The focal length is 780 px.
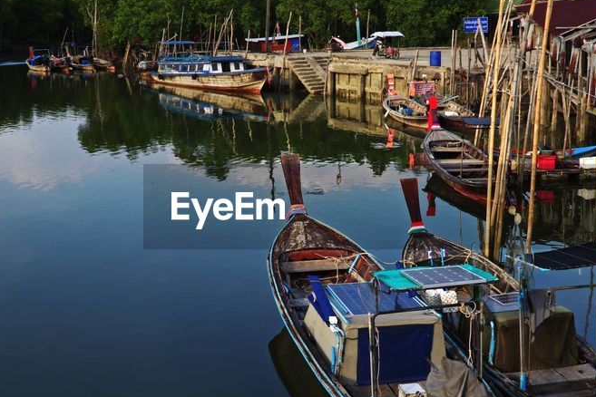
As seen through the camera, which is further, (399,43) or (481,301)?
(399,43)

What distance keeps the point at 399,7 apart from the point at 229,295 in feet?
193

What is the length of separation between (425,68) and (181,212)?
3068 cm

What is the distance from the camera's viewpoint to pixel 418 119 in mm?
45635

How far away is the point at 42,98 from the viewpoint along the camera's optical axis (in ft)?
226

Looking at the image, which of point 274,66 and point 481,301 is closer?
point 481,301

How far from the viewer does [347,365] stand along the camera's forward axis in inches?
513

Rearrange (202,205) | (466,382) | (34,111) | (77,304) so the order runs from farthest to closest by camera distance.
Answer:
1. (34,111)
2. (202,205)
3. (77,304)
4. (466,382)

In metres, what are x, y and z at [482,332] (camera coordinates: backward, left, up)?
(-12.73, -3.02, -2.19)

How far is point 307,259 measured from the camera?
19033mm

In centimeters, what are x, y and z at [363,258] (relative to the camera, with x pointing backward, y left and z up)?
(-1753, -147, -136)

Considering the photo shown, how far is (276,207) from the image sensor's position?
98.4ft

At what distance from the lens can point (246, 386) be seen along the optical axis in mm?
15705

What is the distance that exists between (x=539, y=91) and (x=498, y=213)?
11.0 ft

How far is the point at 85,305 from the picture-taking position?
792 inches

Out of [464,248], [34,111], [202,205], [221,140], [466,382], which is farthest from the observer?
[34,111]

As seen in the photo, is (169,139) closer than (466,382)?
No

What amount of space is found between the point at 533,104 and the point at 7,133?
37920 millimetres

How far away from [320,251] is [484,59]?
3031cm

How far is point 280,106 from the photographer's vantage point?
59812 millimetres

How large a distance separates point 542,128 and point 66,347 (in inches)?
1309

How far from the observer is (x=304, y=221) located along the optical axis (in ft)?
65.2

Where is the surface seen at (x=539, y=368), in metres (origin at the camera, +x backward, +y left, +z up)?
(-13.26, -4.13, -2.91)
